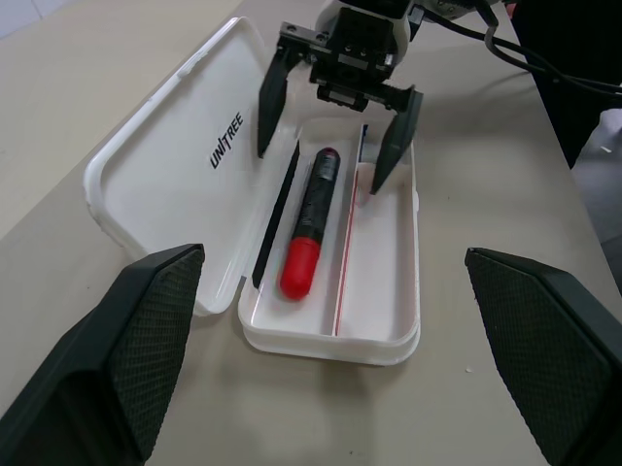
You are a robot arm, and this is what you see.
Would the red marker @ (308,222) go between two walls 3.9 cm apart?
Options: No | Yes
Yes
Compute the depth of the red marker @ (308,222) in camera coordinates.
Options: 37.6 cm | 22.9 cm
22.9 cm
